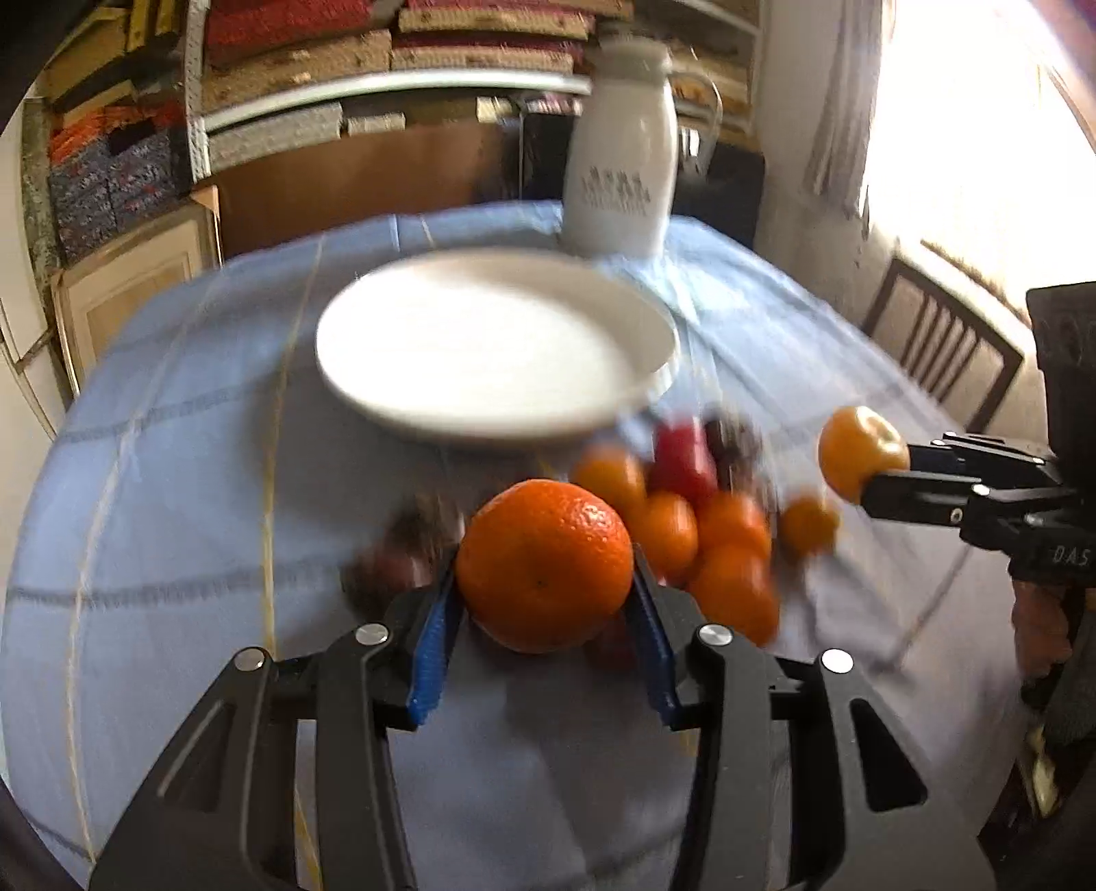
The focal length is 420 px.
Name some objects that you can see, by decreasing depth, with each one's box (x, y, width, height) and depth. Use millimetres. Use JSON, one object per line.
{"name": "dark wooden chair", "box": [519, 113, 246, 135], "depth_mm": 1277}
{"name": "shelf", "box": [675, 99, 75, 33], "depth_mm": 1040}
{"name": "white ceramic pitcher", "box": [561, 37, 161, 221], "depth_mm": 400}
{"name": "white plate", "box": [316, 249, 361, 194], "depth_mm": 301}
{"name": "dark purple fruit", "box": [704, 413, 58, 54], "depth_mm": 231}
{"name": "red fruit", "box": [649, 418, 69, 89], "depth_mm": 193}
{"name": "dark purple fruit", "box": [384, 494, 80, 77], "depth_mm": 167}
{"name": "dark purple fruit", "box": [342, 545, 91, 77], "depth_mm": 138}

